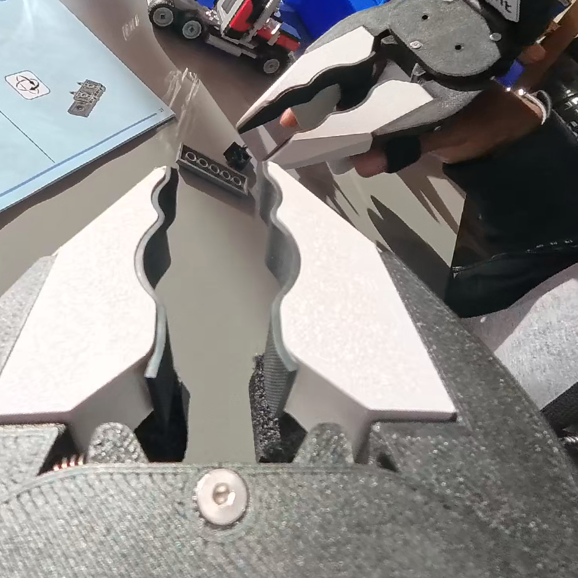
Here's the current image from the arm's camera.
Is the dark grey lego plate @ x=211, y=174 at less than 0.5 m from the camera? Yes
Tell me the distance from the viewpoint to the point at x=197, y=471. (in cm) 5.6 cm
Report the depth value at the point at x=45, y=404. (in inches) 2.5 in
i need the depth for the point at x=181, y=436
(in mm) 163 mm
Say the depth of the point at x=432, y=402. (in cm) 7.3 cm
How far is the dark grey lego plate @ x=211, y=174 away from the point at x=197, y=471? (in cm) 20.1 cm
